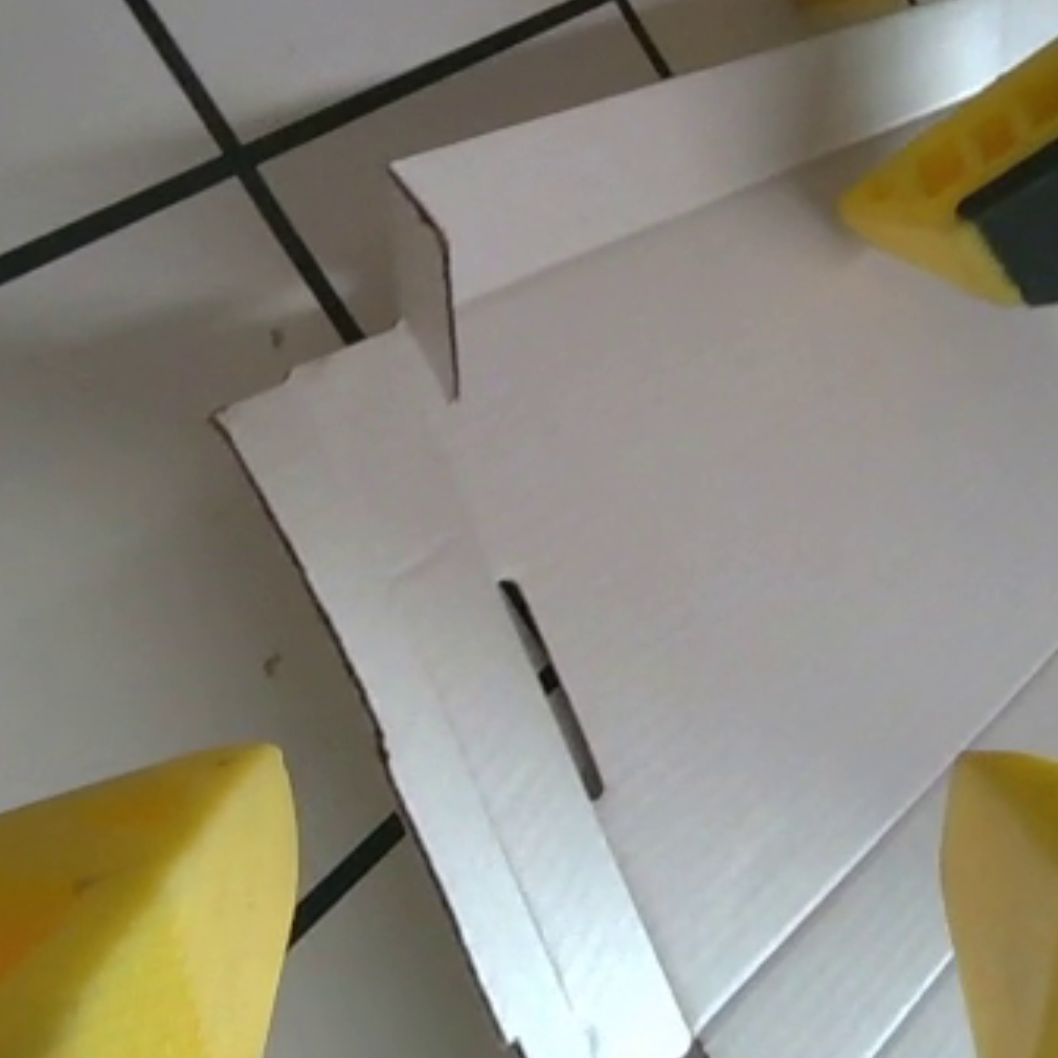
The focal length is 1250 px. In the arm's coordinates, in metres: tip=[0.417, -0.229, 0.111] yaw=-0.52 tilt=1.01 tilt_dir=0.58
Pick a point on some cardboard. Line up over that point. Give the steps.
Cardboard: at (827, 513)
Going straight down, the gripper lands at: (181, 833)
Error right in the picture: about 0.127 m
Error up in the picture: about 0.067 m
Picture right, in the arm's axes = (cos(yaw), sin(yaw)) = (cos(-0.52), sin(-0.52)) = (0.868, -0.497)
Picture up, in the arm's axes = (-sin(yaw), cos(yaw)) = (0.497, 0.868)
Move = error right * picture right + error up * picture up = 0.127 * (0.868, -0.497) + 0.067 * (0.497, 0.868) = (0.144, -0.005) m
New position = tip + move = (0.417, -0.229) + (0.144, -0.005) = (0.561, -0.234) m
Distance to move = sqrt(0.144^2 + (-0.005)^2) = 0.144 m
Already lined up (within 0.02 m)? 0.144 >= 0.02, so no
